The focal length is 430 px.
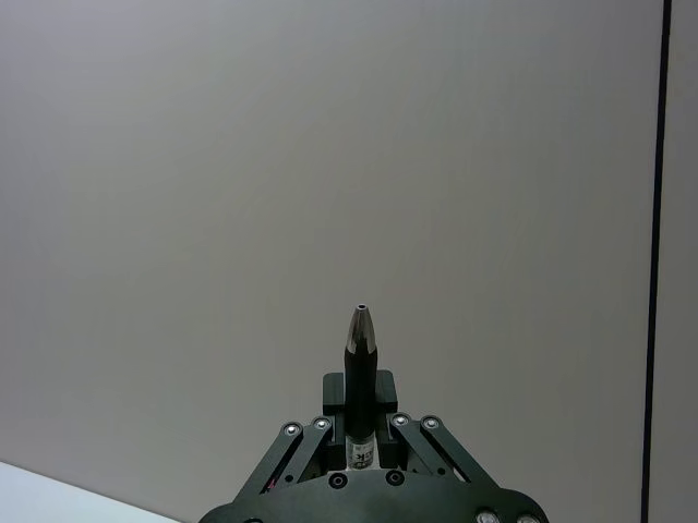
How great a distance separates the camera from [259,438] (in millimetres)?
418

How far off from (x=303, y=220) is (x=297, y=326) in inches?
3.77

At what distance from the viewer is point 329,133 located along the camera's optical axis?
0.36 m

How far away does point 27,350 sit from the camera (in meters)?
0.57

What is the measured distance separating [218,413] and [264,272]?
159 mm

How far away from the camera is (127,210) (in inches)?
18.55

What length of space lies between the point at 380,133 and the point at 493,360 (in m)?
0.20

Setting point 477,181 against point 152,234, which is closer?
point 477,181

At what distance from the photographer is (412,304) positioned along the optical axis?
0.34 metres

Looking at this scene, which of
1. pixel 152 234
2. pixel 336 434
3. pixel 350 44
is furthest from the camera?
pixel 152 234

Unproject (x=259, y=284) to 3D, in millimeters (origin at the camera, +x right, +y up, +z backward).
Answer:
(-82, -22, -405)

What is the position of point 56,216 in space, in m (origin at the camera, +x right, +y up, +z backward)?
(-0.354, 0.056, -0.520)

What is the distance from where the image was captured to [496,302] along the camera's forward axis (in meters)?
0.32

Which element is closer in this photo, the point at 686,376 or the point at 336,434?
the point at 336,434

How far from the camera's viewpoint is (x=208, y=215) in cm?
42.5

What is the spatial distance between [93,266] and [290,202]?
0.28m

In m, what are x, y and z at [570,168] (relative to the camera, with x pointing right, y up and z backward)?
(0.152, 0.063, -0.288)

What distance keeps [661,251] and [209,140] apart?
0.38 m

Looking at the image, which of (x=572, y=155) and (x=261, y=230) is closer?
(x=572, y=155)

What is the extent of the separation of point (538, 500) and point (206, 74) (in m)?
0.46

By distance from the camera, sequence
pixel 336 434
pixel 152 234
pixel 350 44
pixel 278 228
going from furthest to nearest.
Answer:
pixel 152 234
pixel 278 228
pixel 350 44
pixel 336 434

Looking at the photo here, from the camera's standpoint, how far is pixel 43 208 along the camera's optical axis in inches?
20.80

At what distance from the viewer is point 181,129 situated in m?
0.43
